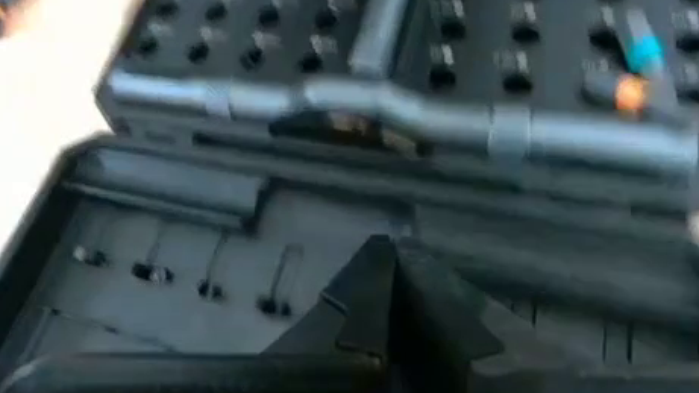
Work out how far point column 667, row 184 is from the camera's viewpoint. (in inches)
=> About 4.2 in from the camera.
Please tell me whether point column 686, row 275 or point column 270, row 40 is farther from the camera.
=> Point column 270, row 40 lies farther out.
depth from camera for point column 229, row 34
(in inches)
=> Roughly 5.4 in.
Compare the depth of point column 602, row 181 and point column 276, row 47. Which is farther?
=> Point column 276, row 47, it's more distant.
What's the distance from my viewpoint to point column 341, row 9? (in inches)
=> Maybe 5.2 in.
Based on this photo, what's the distance between point column 602, row 181 and point column 276, row 47? (in inches)
=> 3.4 in
